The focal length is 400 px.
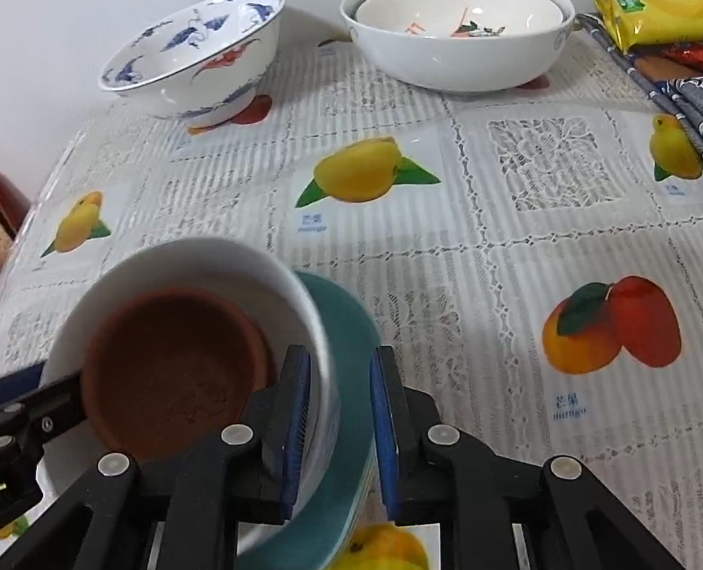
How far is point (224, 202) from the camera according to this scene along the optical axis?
0.866 feet

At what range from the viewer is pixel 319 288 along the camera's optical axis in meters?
0.162

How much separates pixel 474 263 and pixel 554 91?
191 millimetres

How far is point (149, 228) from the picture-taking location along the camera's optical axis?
0.874 ft

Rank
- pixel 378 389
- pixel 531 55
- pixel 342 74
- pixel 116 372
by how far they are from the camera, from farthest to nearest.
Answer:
pixel 342 74
pixel 531 55
pixel 116 372
pixel 378 389

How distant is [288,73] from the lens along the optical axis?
0.354m

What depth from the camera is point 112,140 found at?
13.94 inches

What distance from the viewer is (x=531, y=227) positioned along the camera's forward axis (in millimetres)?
212

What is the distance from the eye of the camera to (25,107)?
39.9cm

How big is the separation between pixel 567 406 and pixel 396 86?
0.904 ft

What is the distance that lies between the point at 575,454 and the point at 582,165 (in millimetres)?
183

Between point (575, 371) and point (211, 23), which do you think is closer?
point (575, 371)

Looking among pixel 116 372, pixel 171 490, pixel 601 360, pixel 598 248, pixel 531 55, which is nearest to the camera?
pixel 171 490

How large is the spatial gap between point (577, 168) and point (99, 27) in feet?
1.676

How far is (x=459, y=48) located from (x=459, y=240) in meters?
0.125

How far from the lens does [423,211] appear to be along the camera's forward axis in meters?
0.231

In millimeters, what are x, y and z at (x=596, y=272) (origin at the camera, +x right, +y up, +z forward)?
(132, 4, 190)

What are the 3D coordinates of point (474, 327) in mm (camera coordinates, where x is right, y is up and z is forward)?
(60, -21, 189)

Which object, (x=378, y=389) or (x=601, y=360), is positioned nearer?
(x=378, y=389)

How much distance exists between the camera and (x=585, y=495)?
57mm

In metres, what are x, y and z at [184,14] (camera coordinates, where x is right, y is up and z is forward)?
(-0.175, 0.282, 0.327)

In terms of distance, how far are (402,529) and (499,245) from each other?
15.1 centimetres

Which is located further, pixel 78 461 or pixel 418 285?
pixel 418 285
